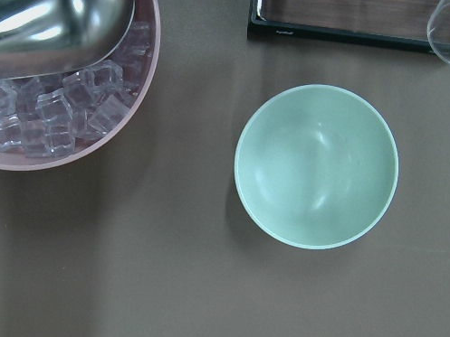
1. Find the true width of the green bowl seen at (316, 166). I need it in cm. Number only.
13.6
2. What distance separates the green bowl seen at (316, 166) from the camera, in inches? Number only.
15.4
